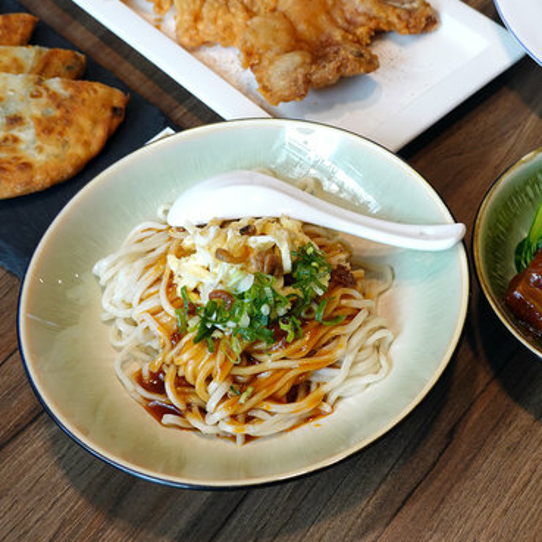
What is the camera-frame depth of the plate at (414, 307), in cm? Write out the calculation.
Edges: (18, 301), (469, 301)
Real size across the view ≈ 22.3 cm
Size in pixels = 469 − 18 = 451 px
Focal length ≈ 1030 px
Depth = focal length × real size ÷ size in pixels = 1030 × 22.3 ÷ 451 = 50.9 cm
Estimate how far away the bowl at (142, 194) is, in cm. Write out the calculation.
Edges: (19, 301), (470, 301)
Real size across the view ≈ 22.3 cm
Size in pixels = 470 − 19 = 451 px
Depth = focal length × real size ÷ size in pixels = 1030 × 22.3 ÷ 451 = 50.9 cm
